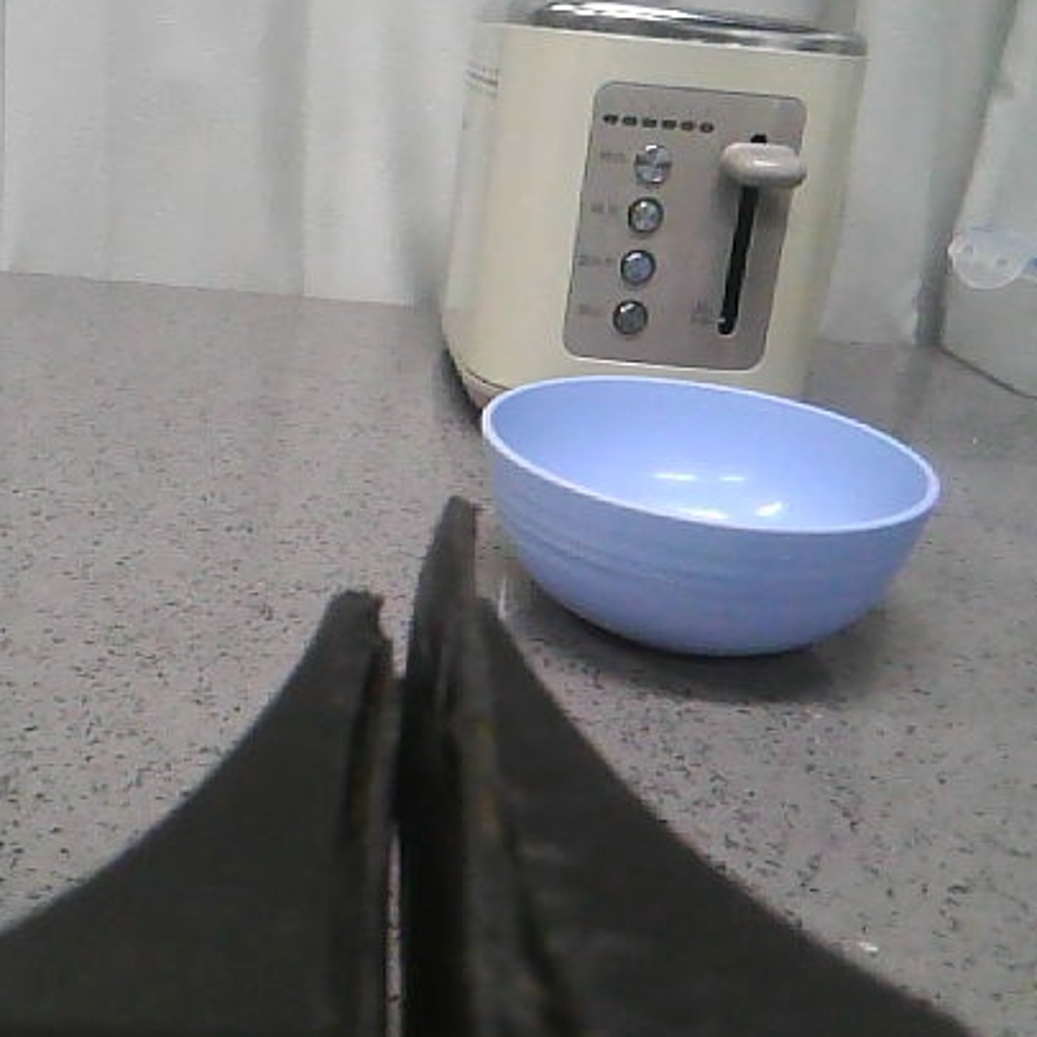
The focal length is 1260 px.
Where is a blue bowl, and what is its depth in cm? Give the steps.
Location: (747, 547)
Edges: (493, 489), (910, 549)
Apparent span = √((910 − 493)² + (549 − 489)²) = 421 px
Physical span ≈ 11.2 cm
Distance = focal length × physical span / apparent span = 1260 × 11.2 / 421 = 33.5 cm
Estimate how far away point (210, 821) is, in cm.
7.3
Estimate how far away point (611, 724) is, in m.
0.328
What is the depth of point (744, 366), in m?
0.512
